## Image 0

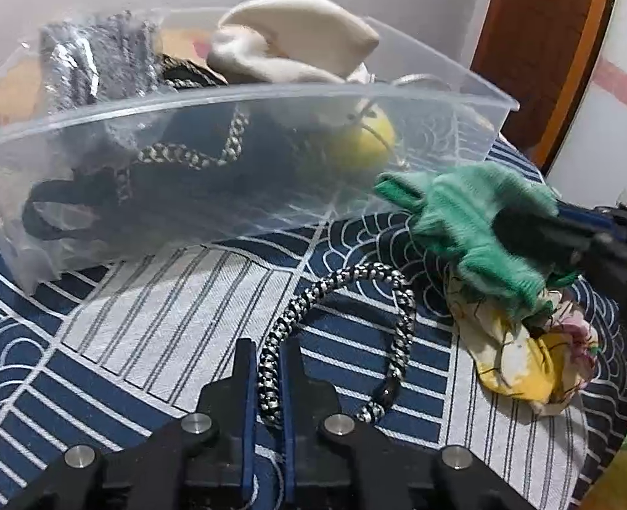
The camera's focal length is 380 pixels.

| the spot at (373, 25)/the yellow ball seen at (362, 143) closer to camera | The yellow ball seen at (362, 143). |
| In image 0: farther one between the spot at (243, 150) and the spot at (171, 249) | The spot at (171, 249). |
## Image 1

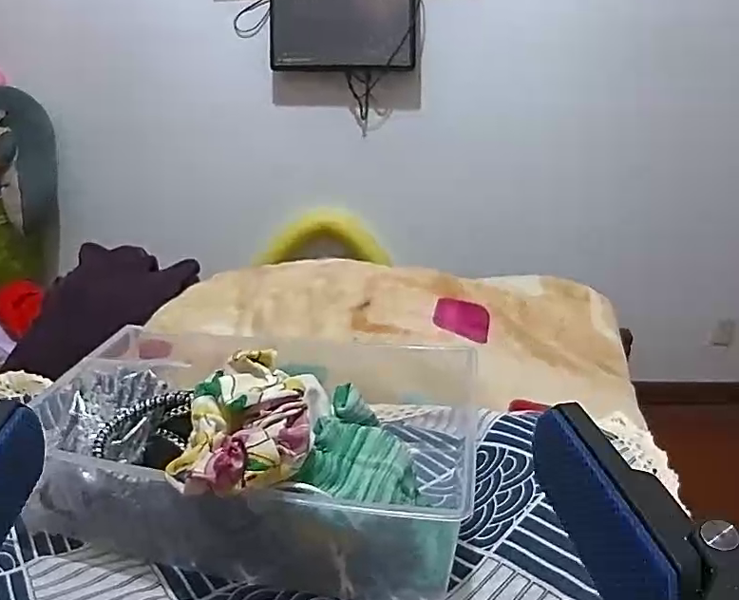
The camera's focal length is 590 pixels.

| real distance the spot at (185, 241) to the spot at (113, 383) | 1.509 meters. |
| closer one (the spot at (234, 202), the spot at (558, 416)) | The spot at (558, 416). |
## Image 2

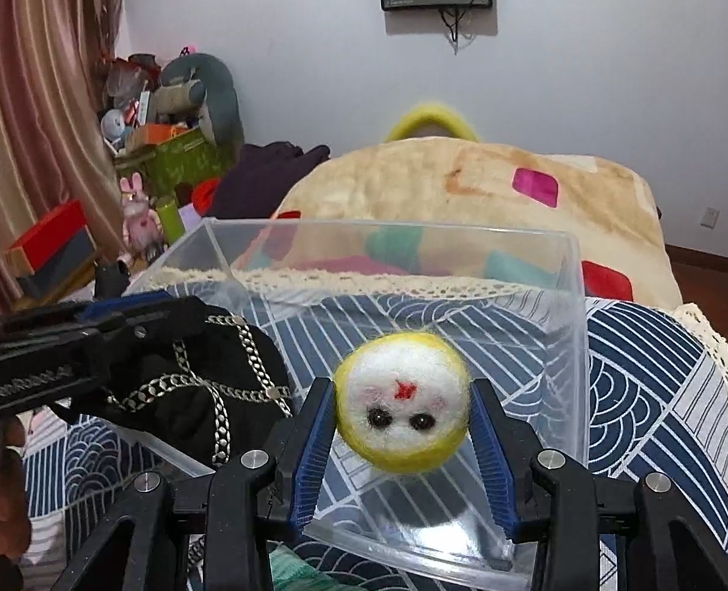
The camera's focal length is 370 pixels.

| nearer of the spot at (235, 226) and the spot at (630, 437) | The spot at (630, 437). |
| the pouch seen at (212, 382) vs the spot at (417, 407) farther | The pouch seen at (212, 382). |
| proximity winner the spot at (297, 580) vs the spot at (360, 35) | The spot at (297, 580). |
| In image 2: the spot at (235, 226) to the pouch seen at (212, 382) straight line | 0.137 meters. |
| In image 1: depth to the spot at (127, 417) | 0.303 meters. |
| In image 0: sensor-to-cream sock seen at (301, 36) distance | 0.155 meters. |
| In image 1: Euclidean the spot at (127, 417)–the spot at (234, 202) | 1.462 meters. |
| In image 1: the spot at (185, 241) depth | 1.754 meters. |
